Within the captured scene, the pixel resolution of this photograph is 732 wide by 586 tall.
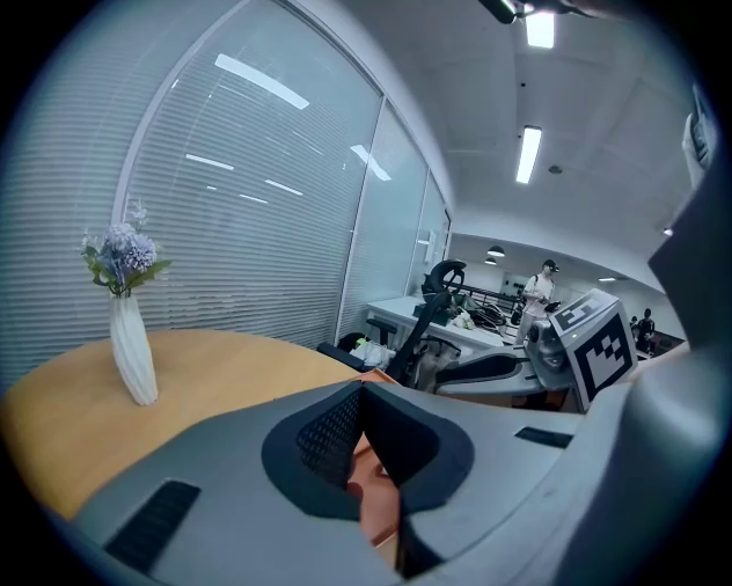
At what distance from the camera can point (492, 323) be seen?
1207 mm

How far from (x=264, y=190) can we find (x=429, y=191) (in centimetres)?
207.5

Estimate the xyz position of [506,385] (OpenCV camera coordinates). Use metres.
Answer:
(0.132, 0.087, 0.127)

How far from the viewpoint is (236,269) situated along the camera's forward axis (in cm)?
61.3

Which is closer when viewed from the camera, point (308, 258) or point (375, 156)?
point (308, 258)

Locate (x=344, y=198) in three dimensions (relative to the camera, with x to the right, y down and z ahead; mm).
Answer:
(-128, -565, 965)

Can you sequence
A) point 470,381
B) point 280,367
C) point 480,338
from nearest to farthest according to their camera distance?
point 470,381 → point 280,367 → point 480,338

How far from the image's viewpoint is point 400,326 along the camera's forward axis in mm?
1310

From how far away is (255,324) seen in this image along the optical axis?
2.403ft

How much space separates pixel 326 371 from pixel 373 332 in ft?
3.212

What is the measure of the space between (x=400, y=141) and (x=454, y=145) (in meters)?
2.303

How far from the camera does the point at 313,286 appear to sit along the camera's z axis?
96.5 centimetres

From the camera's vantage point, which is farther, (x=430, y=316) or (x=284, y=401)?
(x=430, y=316)

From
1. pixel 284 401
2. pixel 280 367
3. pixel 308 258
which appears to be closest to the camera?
pixel 284 401

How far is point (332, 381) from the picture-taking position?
449 mm

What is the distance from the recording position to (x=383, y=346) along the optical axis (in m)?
1.113

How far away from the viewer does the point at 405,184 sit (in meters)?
1.490

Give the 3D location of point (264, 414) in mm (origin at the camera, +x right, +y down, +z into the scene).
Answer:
(-43, 51, 59)

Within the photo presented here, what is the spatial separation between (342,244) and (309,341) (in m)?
0.633

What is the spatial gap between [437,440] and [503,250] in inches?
209.78

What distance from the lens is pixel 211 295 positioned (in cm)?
55.0

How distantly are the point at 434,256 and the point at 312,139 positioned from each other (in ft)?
8.572

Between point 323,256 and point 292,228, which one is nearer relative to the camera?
point 292,228
